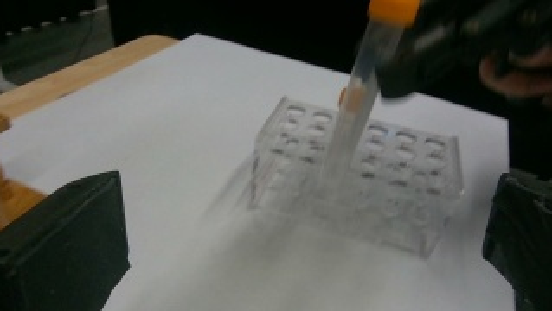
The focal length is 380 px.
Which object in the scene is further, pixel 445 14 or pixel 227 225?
pixel 227 225

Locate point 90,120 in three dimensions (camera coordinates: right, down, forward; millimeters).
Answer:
(-205, -39, 415)

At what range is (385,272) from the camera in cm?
28.7

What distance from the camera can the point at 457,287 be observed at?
0.927 ft

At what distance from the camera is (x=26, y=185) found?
32.3 centimetres

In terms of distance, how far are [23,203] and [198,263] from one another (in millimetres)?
146

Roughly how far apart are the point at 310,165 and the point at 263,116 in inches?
7.21

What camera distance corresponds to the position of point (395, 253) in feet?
0.998

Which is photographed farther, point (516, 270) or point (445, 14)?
point (445, 14)

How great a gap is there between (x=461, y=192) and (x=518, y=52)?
0.364 feet

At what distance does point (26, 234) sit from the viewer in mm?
59

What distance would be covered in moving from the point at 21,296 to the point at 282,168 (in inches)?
9.63

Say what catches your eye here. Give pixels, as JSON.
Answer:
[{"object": "clear rack", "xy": [388, 180]}]

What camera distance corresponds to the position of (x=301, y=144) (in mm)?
296

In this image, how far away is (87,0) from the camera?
2.352 meters

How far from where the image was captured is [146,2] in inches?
56.61

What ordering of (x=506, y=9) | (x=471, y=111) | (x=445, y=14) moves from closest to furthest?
(x=506, y=9), (x=445, y=14), (x=471, y=111)

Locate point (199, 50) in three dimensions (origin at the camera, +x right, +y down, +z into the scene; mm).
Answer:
(-120, -165, 599)
